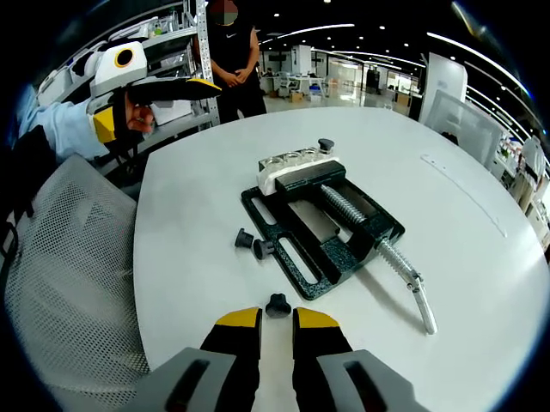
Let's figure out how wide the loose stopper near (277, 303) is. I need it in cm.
1.7
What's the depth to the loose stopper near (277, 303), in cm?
11.9
